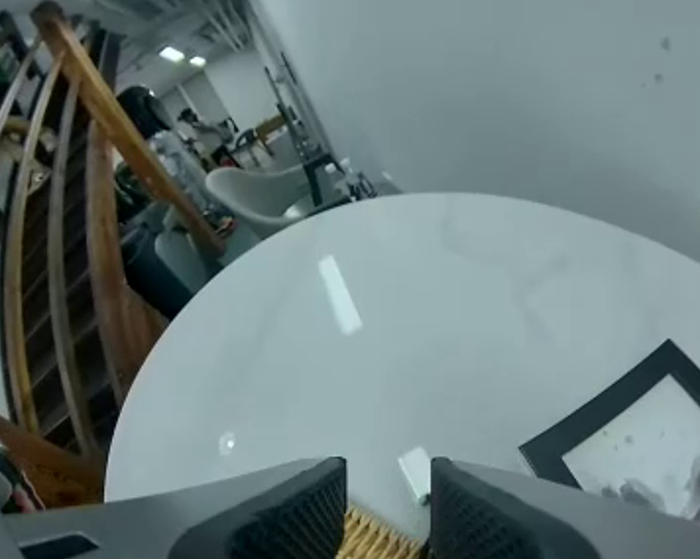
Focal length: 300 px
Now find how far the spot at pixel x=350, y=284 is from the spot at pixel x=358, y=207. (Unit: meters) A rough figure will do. 0.15 m.
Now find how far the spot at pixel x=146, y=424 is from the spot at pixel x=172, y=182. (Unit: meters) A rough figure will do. 2.53 m.
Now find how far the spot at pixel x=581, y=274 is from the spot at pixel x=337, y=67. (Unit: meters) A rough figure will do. 1.16 m.
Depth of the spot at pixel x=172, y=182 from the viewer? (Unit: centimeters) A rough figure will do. 229 cm.
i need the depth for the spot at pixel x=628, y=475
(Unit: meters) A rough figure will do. 0.09 m.
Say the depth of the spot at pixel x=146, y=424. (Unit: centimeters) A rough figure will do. 29 cm.
